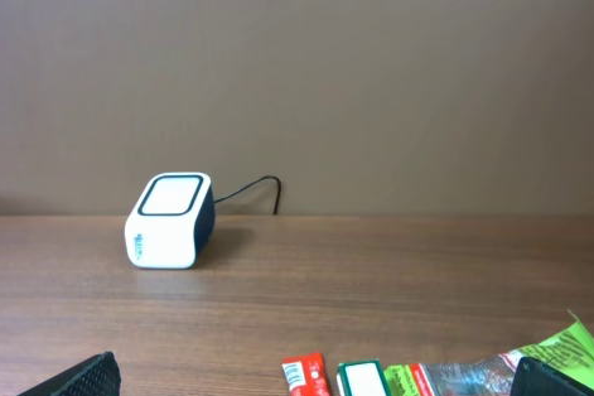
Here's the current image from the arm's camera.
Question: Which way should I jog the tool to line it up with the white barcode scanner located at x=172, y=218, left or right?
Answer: Left

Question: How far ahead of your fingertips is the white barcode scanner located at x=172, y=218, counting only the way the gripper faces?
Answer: 38.1 cm

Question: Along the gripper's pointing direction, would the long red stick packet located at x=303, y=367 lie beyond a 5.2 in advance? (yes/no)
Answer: Yes

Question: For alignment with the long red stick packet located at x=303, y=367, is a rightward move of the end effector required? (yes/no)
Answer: No

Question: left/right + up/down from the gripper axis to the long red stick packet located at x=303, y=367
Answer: Left 1.1 cm, down 17.7 cm

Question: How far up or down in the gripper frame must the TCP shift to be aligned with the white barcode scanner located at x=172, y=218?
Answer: Down 12.6 cm

